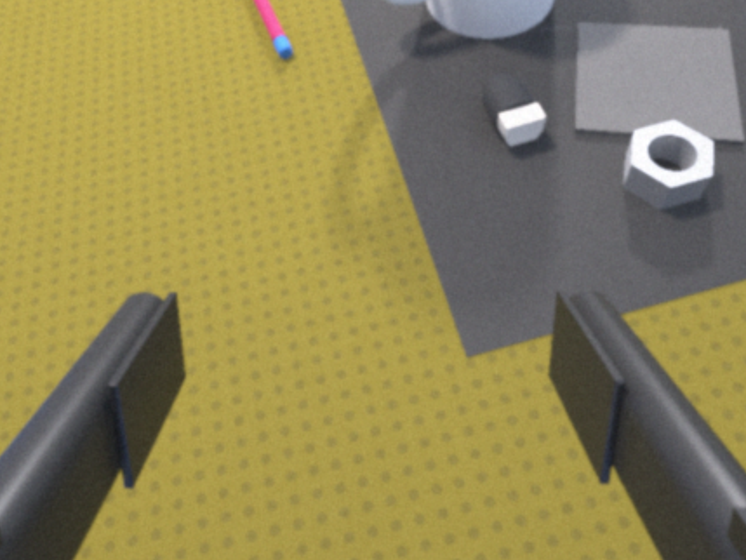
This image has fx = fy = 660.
What's the left-right separation from the fingertips to the nut at <673, 150>?
Right by 5.4 inches.

I need to line up with the plug at <512, 108>. How far sideways?
Right by 2.6 inches.

How big is the gap between the gripper tips and the pen at <261, 0>?
11.3 inches.

Lateral shift needed to align the end effector with the tile at <656, 80>?
Right by 5.6 inches.

Along the gripper's forward direction, how far do the fingertips have left to the tile at <656, 80>?
7.8 inches.

How far forward until the jaws are level with the plug at <512, 108>?
6.9 inches.

